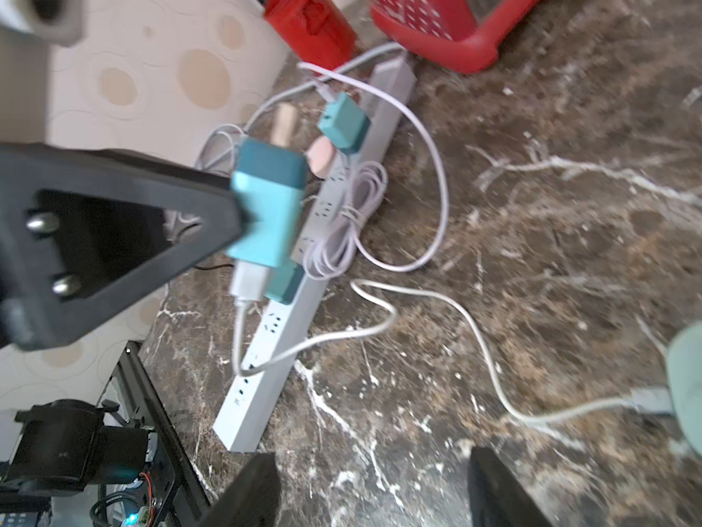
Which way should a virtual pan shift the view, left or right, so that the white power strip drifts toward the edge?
right

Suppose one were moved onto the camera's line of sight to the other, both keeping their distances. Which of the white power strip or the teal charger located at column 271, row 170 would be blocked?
the white power strip

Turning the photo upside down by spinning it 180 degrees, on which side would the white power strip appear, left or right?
right

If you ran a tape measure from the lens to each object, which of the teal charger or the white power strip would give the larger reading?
the white power strip

